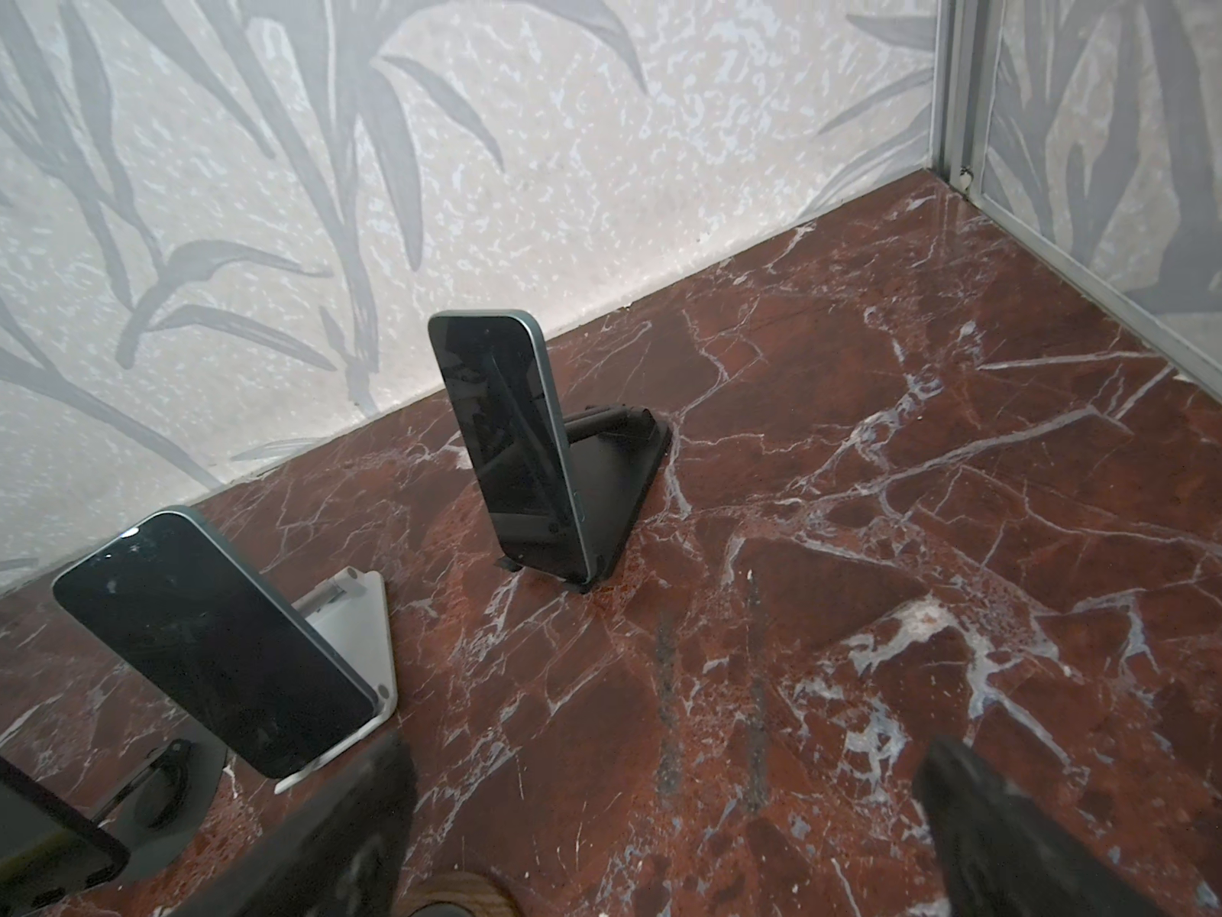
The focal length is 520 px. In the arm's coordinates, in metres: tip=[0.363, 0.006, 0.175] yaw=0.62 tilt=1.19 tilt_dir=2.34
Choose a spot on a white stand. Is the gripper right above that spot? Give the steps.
White stand: pixel (345, 609)
Where the gripper would land: (792, 849)
Error right in the image ≈ -0.287 m
Error up in the image ≈ 0.138 m
Image right, in the arm's axes = (cos(yaw), sin(yaw)) = (cos(0.62), sin(0.62)) = (0.814, 0.581)
Image up, in the arm's axes = (-sin(yaw), cos(yaw)) = (-0.581, 0.814)
Move = error right * image right + error up * image up = -0.287 * (0.814, 0.581) + 0.138 * (-0.581, 0.814) = (-0.314, -0.054) m
Target = tip + move = (0.363, 0.006) + (-0.314, -0.054) = (0.049, -0.048) m
Distance to move = sqrt((-0.314)^2 + (-0.054)^2) = 0.319 m
Lined up (within 0.02 m)? 0.319 >= 0.02, so no
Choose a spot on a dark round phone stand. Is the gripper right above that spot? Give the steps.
Dark round phone stand: pixel (156, 807)
Where the gripper would land: (792, 849)
Error right in the image ≈ -0.399 m
Error up in the image ≈ 0.033 m
Image right, in the arm's axes = (cos(yaw), sin(yaw)) = (cos(0.62), sin(0.62)) = (0.814, 0.581)
Image up, in the arm's axes = (-sin(yaw), cos(yaw)) = (-0.581, 0.814)
Move = error right * image right + error up * image up = -0.399 * (0.814, 0.581) + 0.033 * (-0.581, 0.814) = (-0.344, -0.205) m
Target = tip + move = (0.363, 0.006) + (-0.344, -0.205) = (0.019, -0.199) m
Distance to move = sqrt((-0.344)^2 + (-0.205)^2) = 0.400 m
Lined up (within 0.02 m)? 0.400 >= 0.02, so no
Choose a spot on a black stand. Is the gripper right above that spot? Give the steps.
Black stand: pixel (620, 441)
Where the gripper would land: (792, 849)
Error right in the image ≈ -0.082 m
Error up in the image ≈ 0.224 m
Image right, in the arm's axes = (cos(yaw), sin(yaw)) = (cos(0.62), sin(0.62)) = (0.814, 0.581)
Image up, in the arm's axes = (-sin(yaw), cos(yaw)) = (-0.581, 0.814)
Move = error right * image right + error up * image up = -0.082 * (0.814, 0.581) + 0.224 * (-0.581, 0.814) = (-0.197, 0.135) m
Target = tip + move = (0.363, 0.006) + (-0.197, 0.135) = (0.166, 0.141) m
Distance to move = sqrt((-0.197)^2 + 0.135^2) = 0.239 m
Lined up (within 0.02 m)? 0.239 >= 0.02, so no
